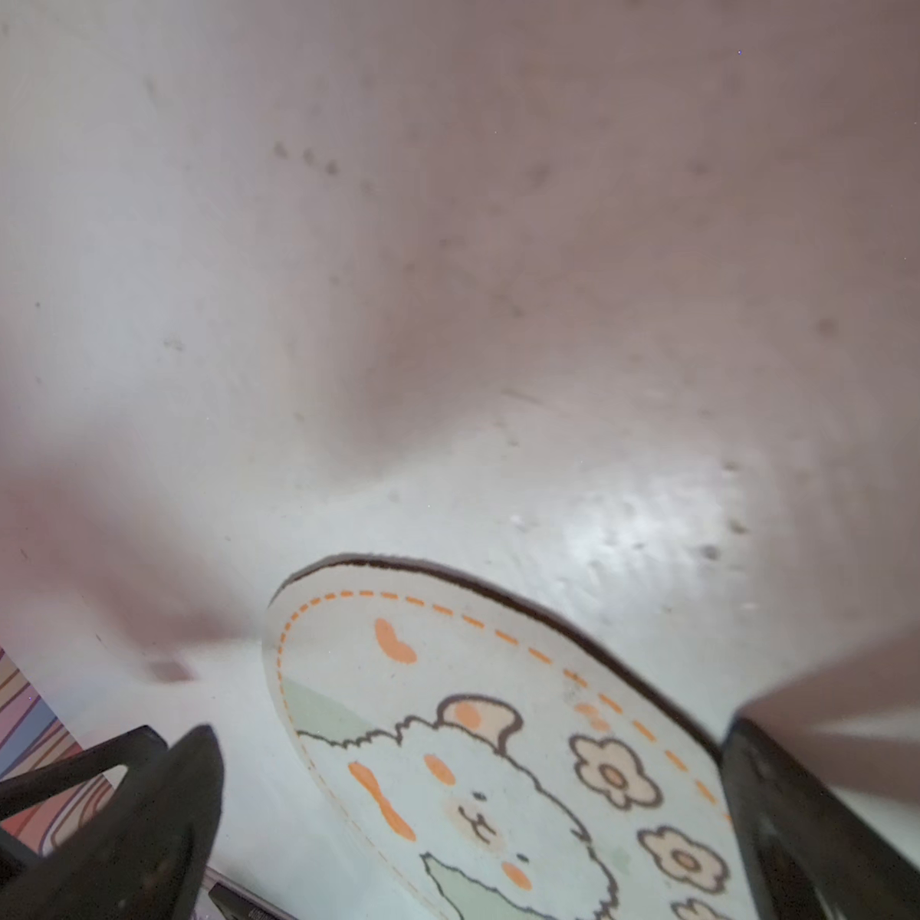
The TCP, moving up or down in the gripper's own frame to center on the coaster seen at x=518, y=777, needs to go 1.9in down.
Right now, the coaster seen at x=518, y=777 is 2.2in from the gripper tips.
